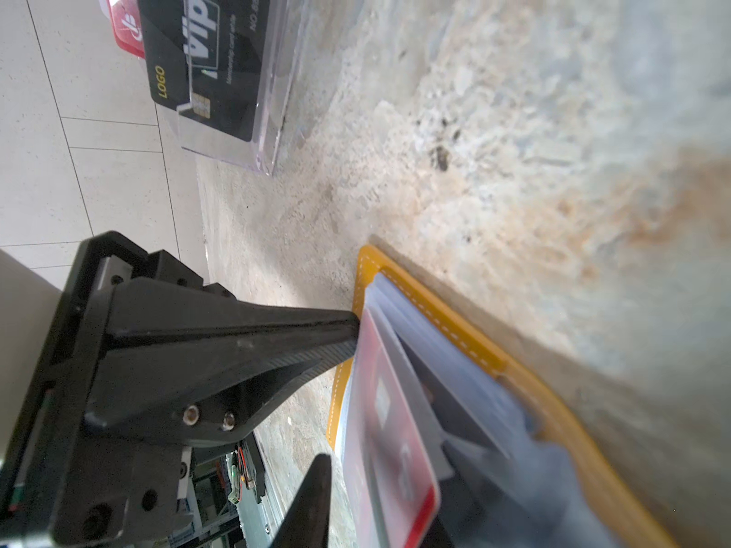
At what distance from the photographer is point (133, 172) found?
1.677 feet

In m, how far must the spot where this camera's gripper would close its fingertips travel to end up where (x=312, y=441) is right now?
0.11

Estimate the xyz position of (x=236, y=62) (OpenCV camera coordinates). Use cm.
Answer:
(-6.3, -9.5, 15.4)

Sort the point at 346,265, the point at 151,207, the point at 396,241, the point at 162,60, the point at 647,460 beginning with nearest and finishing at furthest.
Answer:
the point at 647,460 < the point at 396,241 < the point at 346,265 < the point at 162,60 < the point at 151,207

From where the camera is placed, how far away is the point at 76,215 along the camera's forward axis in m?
0.49

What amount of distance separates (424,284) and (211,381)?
0.07 m

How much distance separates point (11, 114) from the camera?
42.1 centimetres

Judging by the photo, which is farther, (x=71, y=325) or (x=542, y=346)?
(x=71, y=325)

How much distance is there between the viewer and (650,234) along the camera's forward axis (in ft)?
0.15

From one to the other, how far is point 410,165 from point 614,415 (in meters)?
0.07

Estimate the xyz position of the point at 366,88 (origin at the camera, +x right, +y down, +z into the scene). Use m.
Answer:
(0.000, -0.054, 0.100)

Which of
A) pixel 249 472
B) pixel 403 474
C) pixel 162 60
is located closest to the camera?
pixel 403 474

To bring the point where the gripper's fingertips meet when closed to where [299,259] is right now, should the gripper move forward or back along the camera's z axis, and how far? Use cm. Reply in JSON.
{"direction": "forward", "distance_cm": 7.8}

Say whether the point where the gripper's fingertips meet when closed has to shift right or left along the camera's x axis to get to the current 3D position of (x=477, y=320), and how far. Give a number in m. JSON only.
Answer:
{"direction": "right", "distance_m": 0.031}

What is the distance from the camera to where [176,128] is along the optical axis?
0.18 meters

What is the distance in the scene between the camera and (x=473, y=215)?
72mm

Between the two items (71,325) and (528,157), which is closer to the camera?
(528,157)

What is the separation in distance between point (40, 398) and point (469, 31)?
14.4cm

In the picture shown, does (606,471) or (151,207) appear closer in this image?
(606,471)

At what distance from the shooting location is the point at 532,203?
61 millimetres

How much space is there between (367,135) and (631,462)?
9.8 cm

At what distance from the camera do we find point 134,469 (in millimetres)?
92

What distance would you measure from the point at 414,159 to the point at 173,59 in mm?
143

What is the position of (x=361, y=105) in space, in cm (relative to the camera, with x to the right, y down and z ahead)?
(-0.2, -5.0, 10.3)

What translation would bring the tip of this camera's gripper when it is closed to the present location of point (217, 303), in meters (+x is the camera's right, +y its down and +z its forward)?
(-0.045, -0.047, 0.009)

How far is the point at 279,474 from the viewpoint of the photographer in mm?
283

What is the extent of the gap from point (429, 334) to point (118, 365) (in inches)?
3.51
